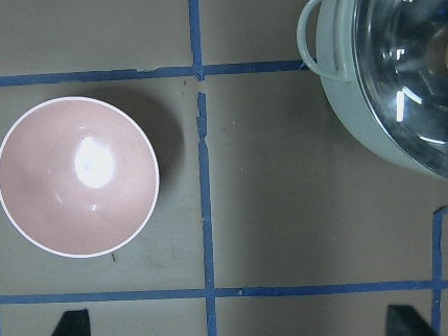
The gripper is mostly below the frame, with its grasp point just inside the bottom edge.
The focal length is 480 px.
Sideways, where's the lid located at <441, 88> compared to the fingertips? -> 20.4 centimeters to the right to line up with the lid located at <441, 88>.
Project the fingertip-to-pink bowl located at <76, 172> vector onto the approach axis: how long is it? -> About 34.4 centimeters.
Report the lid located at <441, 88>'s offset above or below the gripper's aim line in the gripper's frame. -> Offset is 8.0 centimeters up.
